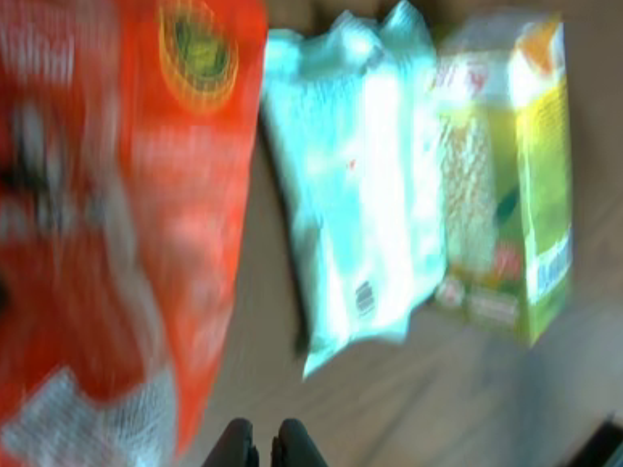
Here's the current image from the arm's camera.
Query: How long is the green packet near [501, 81], as best you can tell?
Result: 13.3cm
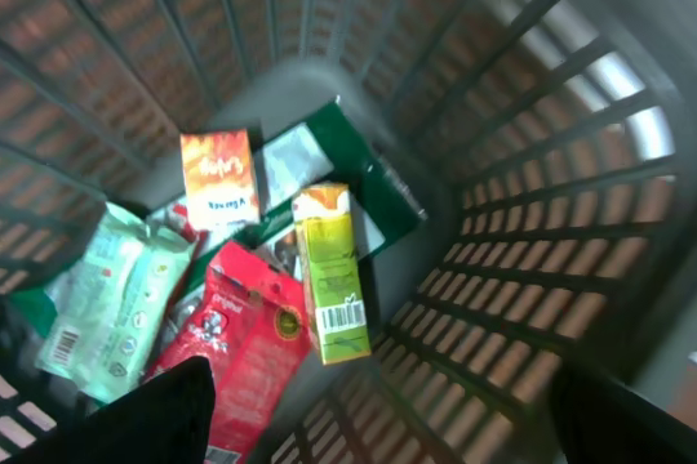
Query: How long is the tall yellow-green carton near [320, 205], as best you can tell?
Result: 13.3cm
